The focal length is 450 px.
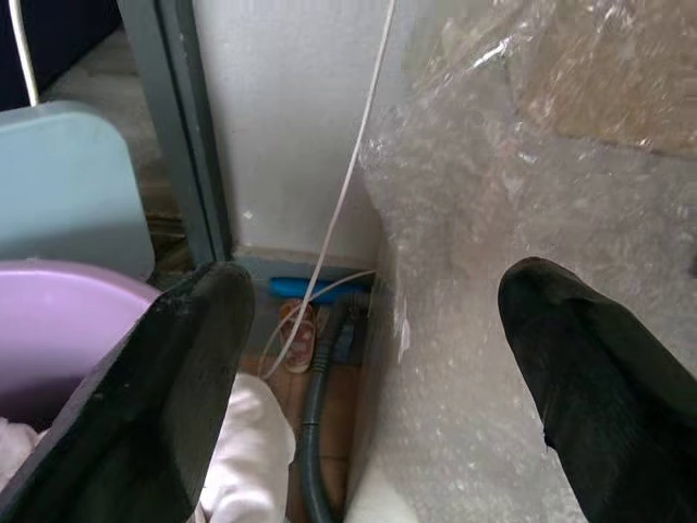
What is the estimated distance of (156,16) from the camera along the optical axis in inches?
22.61

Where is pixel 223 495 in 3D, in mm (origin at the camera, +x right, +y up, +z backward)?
(-60, -110, -205)

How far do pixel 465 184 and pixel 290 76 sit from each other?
603 millimetres

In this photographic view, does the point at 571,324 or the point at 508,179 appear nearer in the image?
the point at 571,324

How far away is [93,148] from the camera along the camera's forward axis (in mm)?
333

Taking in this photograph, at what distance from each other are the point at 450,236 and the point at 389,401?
15.2cm

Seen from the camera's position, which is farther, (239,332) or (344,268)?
(344,268)

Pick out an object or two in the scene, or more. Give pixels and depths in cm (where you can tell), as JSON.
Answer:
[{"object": "white cable", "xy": [345, 186]}, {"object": "grey hose", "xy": [312, 438], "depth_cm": 79.6}]

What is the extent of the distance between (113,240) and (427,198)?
0.315 meters

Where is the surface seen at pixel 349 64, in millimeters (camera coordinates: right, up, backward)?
(-5, 293, -656)

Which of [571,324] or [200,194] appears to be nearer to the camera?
[571,324]

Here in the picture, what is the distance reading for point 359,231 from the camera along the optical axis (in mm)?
880

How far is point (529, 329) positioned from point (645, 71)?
0.072 meters

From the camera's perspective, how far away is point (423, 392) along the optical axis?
0.781 feet

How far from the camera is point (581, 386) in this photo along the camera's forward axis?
71 mm

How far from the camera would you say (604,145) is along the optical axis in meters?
0.114

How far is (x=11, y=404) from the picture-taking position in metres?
0.334

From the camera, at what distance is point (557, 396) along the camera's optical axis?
0.078 metres
